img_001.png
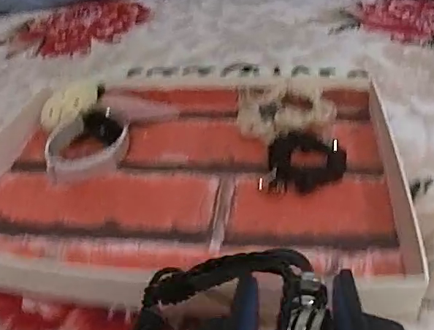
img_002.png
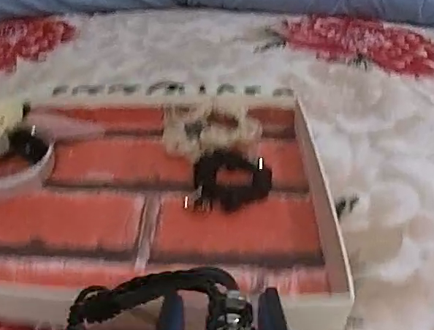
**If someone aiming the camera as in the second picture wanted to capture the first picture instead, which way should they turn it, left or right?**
left

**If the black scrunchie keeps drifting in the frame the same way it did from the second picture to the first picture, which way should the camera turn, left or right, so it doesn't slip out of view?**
right

